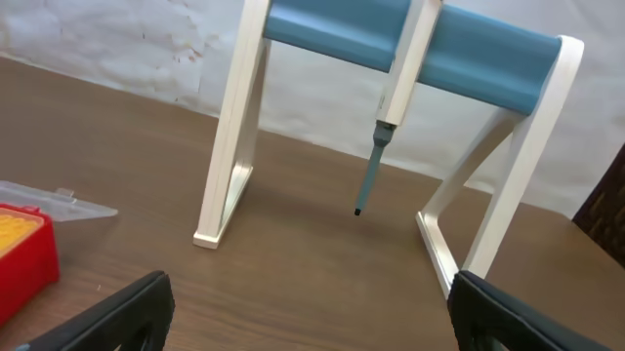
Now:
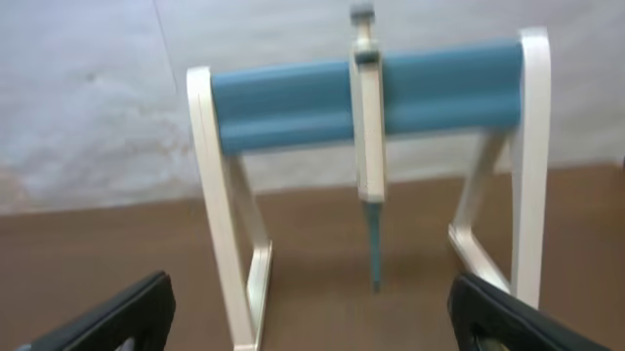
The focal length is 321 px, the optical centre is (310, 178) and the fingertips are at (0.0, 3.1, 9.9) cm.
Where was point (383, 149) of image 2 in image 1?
[414, 84]
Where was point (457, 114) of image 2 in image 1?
[485, 84]
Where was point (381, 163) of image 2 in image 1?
[408, 94]
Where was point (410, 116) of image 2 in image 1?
[445, 67]
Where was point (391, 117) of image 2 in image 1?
[429, 61]
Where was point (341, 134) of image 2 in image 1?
[379, 60]
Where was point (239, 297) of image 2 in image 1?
[222, 186]
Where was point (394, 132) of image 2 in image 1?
[424, 78]
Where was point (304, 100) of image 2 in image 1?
[359, 13]
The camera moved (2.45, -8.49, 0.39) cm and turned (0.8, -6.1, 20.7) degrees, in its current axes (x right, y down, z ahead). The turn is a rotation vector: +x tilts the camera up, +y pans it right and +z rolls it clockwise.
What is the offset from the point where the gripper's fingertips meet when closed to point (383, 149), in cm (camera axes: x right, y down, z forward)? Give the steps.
Match in image 1: (414, 84)
Lens distortion: small
Corrected for the turn = (414, 84) rotated by (-0.8, 6.1, -20.7) degrees = (411, 48)
Disparity in y = 48 − 149 = -101 px
Pixels from centre = 48 − 178 = -130 px
Depth = (focal length × move down − pixels from centre × move ahead) ÷ disparity = (321 × (-8.49) − (-130) × 0.39) ÷ (-101) = (-2725.29 − (-50.7)) ÷ (-101) = -2674.59 ÷ (-101) = 26.5 cm
Right of the camera = (x − centre x) × depth ÷ focal length = (383 − 310) × 26.5 ÷ 321 = 6.0 cm
Down from the camera = (y − centre y) × depth ÷ focal length = (149 − 178) × 26.5 ÷ 321 = -2.4 cm
Offset = (right, down, depth) − fingertips = (6.0, -2.4, 26.5) − (0.0, 3.1, 9.9) = (6.0, -5.5, 16.6) cm
Would the fingertips close on that exact spot? no
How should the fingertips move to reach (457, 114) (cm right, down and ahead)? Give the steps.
Match in image 1: (485, 84)
Lens distortion: small
Corrected for the turn = (485, 84) rotated by (-0.8, 6.1, -20.7) degrees = (483, 18)
Disparity in y = 18 − 114 = -96 px
Pixels from centre = 18 − 178 = -160 px
Depth = (focal length × move down − pixels from centre × move ahead) ÷ disparity = (321 × (-8.49) − (-160) × 0.39) ÷ (-96) = (-2725.29 − (-62.4)) ÷ (-96) = -2662.89 ÷ (-96) = 27.7 cm
Right of the camera = (x − centre x) × depth ÷ focal length = (457 − 310) × 27.7 ÷ 321 = 12.7 cm
Down from the camera = (y − centre y) × depth ÷ focal length = (114 − 178) × 27.7 ÷ 321 = -5.5 cm
Offset = (right, down, depth) − fingertips = (12.7, -5.5, 27.7) − (0.0, 3.1, 9.9) = (12.7, -8.6, 17.8) cm
Would the fingertips close on that exact spot? no
